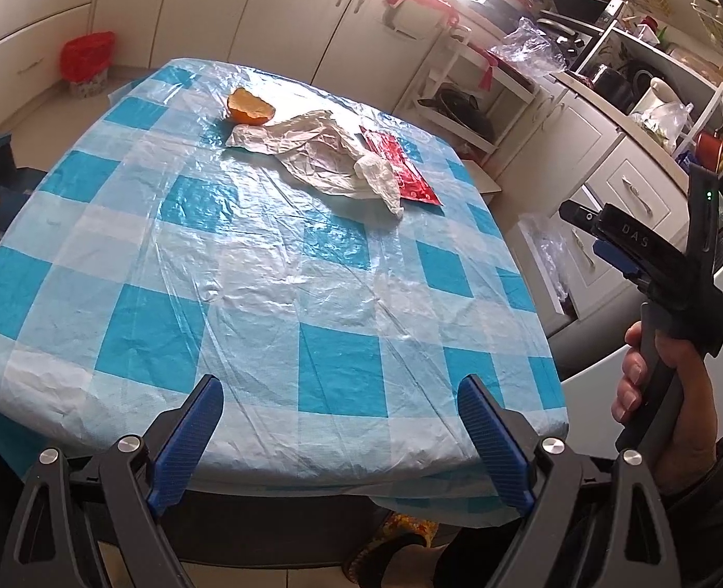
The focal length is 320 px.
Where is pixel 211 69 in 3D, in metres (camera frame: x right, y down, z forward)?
(-0.207, -0.321, 0.335)

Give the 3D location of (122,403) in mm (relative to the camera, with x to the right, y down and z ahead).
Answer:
(-114, 54, 116)

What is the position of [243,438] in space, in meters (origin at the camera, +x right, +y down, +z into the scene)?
(-0.057, 0.071, 0.138)

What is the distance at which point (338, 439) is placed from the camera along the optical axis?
0.16 m

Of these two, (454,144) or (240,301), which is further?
(454,144)

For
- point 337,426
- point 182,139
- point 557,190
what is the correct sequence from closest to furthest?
point 337,426
point 182,139
point 557,190

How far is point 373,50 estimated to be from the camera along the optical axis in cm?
98.6

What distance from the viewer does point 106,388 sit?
11.5 cm

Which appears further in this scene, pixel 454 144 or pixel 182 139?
pixel 454 144

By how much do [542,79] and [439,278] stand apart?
1.19 m

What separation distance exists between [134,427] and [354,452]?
0.12m

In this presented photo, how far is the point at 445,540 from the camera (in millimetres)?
531

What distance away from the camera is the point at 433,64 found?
96.2cm

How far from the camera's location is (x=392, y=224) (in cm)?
30.0

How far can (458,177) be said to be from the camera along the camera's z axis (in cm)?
44.9

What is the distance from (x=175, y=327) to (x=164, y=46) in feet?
4.69

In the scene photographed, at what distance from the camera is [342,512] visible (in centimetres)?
49.9

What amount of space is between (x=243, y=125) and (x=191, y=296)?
0.20m

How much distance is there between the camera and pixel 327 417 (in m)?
0.17

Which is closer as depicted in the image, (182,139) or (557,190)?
(182,139)

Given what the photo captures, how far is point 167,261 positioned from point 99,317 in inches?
2.24

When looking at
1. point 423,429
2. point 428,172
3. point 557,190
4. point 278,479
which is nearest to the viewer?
point 278,479

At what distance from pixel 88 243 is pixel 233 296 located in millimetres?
108
